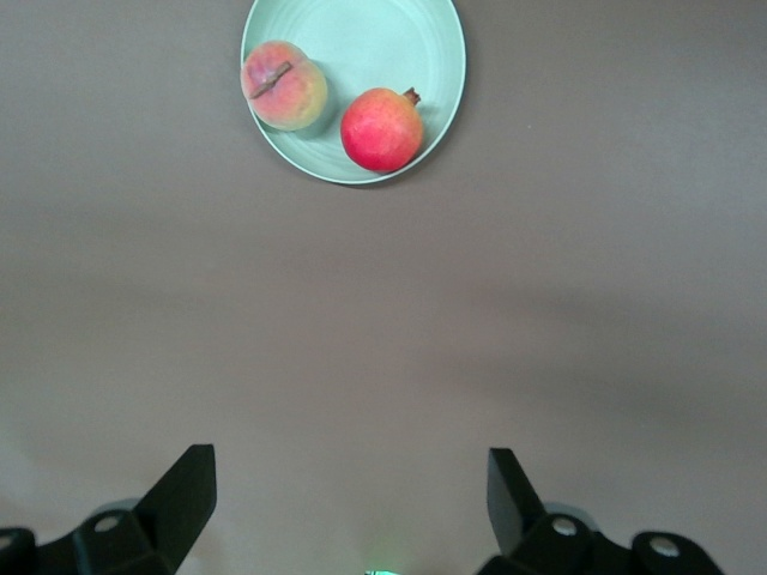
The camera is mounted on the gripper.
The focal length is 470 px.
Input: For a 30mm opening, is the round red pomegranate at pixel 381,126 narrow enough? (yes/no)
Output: No.
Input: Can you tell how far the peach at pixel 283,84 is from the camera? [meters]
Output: 0.435m.
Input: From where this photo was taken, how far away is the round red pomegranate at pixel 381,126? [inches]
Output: 17.2in.
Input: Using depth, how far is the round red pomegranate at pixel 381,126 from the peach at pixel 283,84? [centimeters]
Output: 10.1cm.
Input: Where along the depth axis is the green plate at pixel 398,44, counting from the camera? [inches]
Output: 18.6in.
